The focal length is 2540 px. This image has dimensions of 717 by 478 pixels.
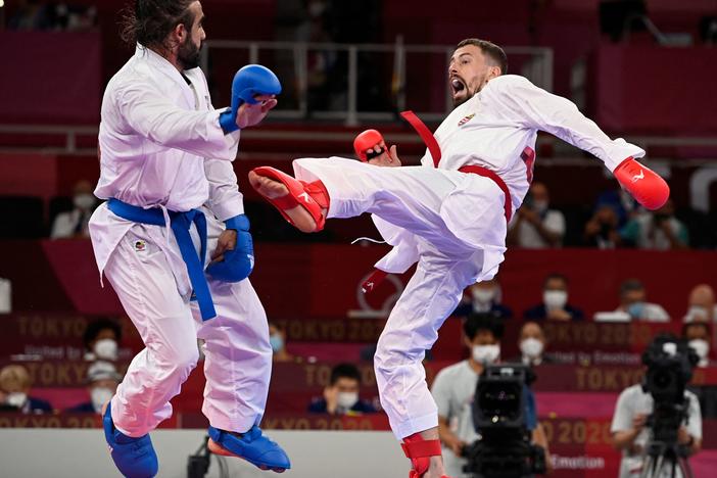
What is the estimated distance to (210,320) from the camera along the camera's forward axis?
9112mm

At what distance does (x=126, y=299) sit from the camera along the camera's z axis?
8860 mm

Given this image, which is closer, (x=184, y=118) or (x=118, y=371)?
(x=184, y=118)

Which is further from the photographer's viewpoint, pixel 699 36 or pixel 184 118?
pixel 699 36

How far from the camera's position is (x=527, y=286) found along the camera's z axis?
63.0 feet

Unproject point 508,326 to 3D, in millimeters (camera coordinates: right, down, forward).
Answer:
(1012, 591, 17169)

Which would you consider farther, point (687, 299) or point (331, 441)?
point (687, 299)

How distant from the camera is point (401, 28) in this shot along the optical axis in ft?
86.7

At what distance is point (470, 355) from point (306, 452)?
384 cm

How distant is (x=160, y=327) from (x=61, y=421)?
4.98 m

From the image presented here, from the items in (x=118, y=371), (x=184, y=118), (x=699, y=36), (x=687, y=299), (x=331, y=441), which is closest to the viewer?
(x=184, y=118)

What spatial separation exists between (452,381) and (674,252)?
5653 millimetres

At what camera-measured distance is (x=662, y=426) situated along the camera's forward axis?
12.8m

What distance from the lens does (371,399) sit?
51.1ft

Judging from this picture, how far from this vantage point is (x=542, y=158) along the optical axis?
879 inches

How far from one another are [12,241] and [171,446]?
726 centimetres

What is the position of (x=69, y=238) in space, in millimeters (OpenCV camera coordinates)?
(-2145, -4, 18866)

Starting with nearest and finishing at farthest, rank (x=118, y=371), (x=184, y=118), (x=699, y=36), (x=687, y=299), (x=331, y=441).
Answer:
(x=184, y=118)
(x=331, y=441)
(x=118, y=371)
(x=687, y=299)
(x=699, y=36)

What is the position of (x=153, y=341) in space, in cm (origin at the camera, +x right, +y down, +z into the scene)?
(-70, 35, 872)

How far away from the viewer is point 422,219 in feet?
29.9

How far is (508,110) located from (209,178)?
1163 mm

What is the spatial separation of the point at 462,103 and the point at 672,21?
1666 cm

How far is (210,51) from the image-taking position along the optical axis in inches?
906
